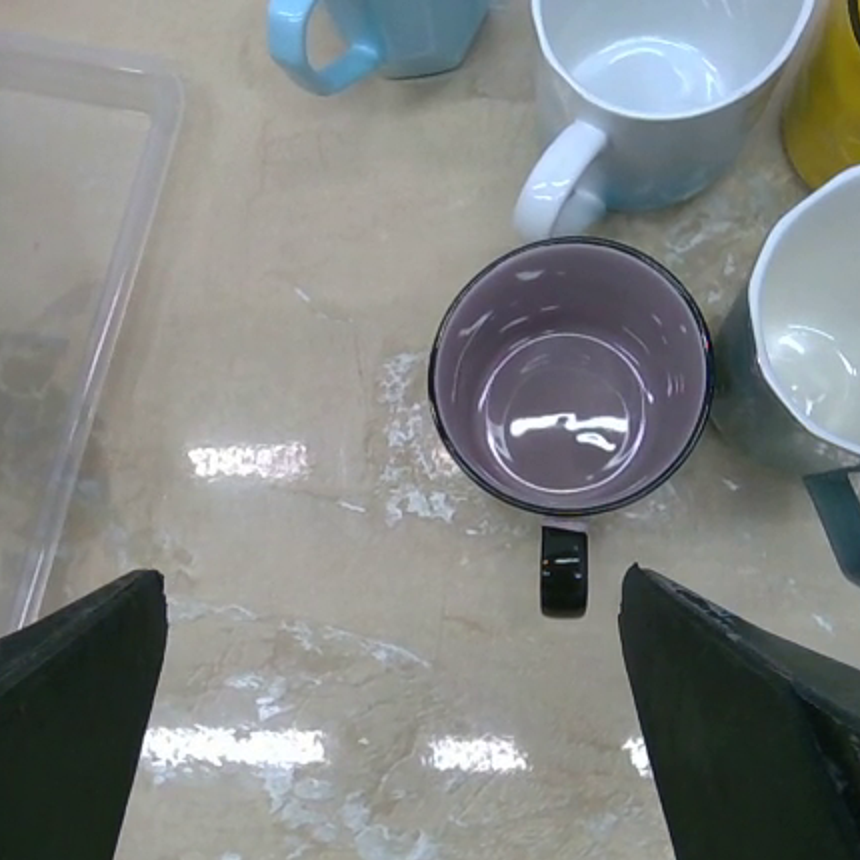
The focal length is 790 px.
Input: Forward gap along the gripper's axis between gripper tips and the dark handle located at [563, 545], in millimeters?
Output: It's 68 mm.
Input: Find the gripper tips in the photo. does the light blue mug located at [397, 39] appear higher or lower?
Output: The light blue mug located at [397, 39] is higher in the photo.
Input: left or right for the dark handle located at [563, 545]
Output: Right!
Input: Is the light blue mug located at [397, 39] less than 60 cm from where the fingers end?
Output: yes
